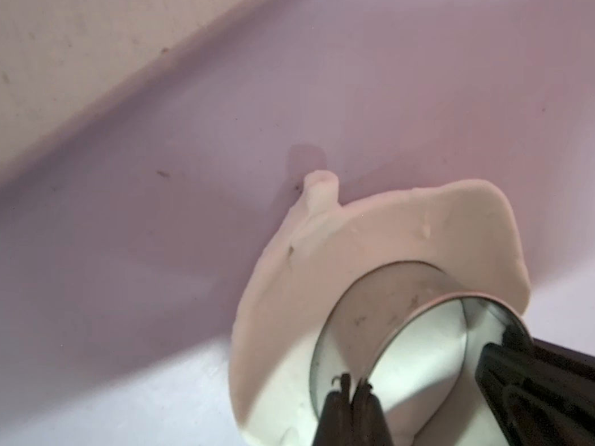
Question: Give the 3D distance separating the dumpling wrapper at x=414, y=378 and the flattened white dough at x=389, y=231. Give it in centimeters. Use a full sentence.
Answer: The distance of the dumpling wrapper at x=414, y=378 from the flattened white dough at x=389, y=231 is about 5 centimeters.

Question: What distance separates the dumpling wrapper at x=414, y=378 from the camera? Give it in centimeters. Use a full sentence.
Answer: The depth of the dumpling wrapper at x=414, y=378 is 12 centimeters.

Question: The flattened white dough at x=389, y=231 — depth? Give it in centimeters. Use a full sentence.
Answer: From the viewpoint of this photo, the flattened white dough at x=389, y=231 is 11 centimeters away.

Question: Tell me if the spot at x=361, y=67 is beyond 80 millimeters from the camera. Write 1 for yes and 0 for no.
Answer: 1

